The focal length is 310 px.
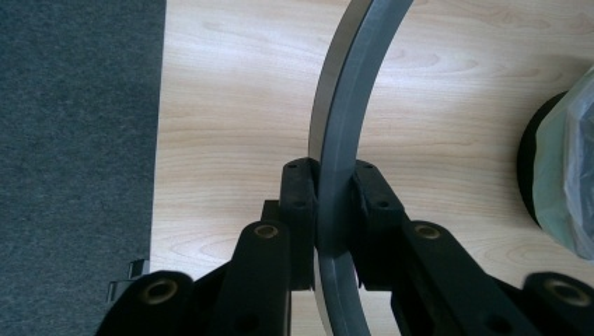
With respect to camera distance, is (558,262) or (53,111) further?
(53,111)

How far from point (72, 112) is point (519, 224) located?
104.3 cm

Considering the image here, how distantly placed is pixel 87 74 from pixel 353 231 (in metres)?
1.01

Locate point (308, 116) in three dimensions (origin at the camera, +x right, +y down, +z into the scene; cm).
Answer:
(1.2, -5.5, 32.1)

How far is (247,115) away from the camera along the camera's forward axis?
1.020ft

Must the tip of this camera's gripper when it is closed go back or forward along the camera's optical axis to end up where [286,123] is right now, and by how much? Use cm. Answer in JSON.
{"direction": "forward", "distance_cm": 20.4}

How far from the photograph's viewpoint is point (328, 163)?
0.294 feet

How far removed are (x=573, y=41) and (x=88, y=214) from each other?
1.09 m

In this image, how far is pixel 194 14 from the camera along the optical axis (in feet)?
0.99

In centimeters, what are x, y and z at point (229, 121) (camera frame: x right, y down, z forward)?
(-6.9, -4.9, 30.8)

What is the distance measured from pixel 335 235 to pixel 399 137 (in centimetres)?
27.1

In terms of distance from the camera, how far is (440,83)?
34.5 centimetres

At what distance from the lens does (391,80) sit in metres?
0.34

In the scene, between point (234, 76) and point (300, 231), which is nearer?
point (300, 231)

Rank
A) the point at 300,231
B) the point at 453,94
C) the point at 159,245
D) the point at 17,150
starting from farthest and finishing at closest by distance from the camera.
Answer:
1. the point at 17,150
2. the point at 453,94
3. the point at 159,245
4. the point at 300,231

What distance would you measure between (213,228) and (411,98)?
0.839 ft

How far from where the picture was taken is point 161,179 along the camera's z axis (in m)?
0.30

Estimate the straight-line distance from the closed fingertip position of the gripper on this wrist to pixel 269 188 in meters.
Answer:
0.21

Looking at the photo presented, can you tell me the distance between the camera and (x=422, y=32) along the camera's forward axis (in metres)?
0.34

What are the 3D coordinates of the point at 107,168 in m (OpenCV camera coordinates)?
(-0.541, -0.001, 0.859)

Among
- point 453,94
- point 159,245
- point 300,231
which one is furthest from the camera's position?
point 453,94

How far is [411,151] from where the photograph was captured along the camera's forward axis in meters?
0.34

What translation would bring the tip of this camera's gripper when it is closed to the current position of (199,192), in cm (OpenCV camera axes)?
(-10.8, 1.6, 19.1)

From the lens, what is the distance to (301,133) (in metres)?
0.32

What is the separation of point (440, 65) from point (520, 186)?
0.576ft

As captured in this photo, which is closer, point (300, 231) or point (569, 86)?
point (300, 231)

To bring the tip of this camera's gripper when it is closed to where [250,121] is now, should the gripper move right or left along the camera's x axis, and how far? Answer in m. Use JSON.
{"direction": "left", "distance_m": 0.058}
